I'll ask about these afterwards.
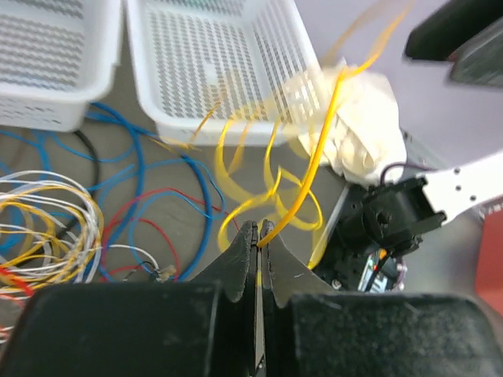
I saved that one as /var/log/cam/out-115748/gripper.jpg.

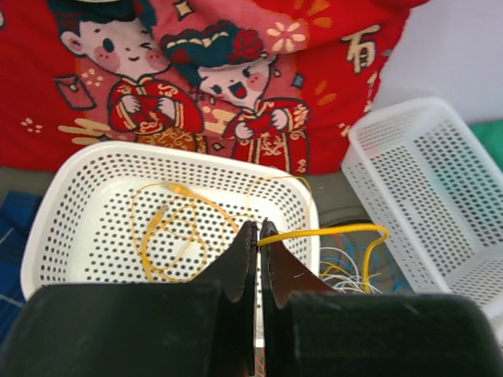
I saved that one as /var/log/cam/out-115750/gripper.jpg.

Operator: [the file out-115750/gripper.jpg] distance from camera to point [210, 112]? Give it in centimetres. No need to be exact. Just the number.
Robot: 44
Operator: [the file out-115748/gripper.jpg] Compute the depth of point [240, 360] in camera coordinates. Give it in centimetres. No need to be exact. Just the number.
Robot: 6
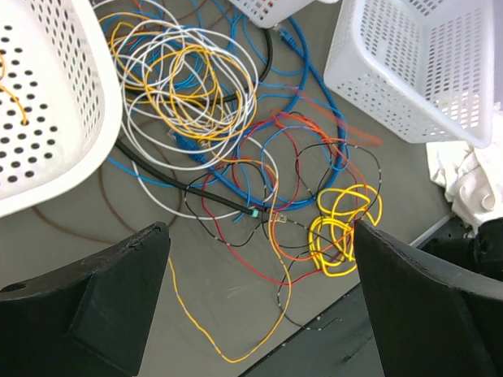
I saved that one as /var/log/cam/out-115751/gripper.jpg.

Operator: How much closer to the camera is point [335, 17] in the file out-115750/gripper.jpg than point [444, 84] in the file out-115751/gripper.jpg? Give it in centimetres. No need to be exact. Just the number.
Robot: 15
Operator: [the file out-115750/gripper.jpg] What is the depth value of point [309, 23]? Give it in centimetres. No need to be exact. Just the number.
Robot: 37
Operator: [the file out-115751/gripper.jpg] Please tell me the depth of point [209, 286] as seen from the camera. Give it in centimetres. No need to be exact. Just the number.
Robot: 32
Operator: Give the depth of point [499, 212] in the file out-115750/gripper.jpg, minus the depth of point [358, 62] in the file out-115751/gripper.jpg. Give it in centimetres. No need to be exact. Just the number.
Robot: 21
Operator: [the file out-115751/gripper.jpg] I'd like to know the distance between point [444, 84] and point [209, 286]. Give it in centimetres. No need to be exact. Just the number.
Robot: 50
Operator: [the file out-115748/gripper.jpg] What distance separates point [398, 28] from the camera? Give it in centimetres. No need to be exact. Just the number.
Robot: 54
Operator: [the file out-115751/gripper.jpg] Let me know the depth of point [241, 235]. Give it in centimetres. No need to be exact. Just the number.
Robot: 34
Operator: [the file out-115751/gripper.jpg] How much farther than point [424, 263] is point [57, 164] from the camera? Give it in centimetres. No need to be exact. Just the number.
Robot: 18
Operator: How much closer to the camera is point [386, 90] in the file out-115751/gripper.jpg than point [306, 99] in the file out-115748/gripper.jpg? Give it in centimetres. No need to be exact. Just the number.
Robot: 10
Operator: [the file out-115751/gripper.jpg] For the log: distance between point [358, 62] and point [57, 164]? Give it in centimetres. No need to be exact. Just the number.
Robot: 32
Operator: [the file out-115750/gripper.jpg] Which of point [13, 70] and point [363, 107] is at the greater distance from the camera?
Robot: point [363, 107]
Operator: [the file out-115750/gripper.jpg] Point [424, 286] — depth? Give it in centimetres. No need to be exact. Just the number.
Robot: 49
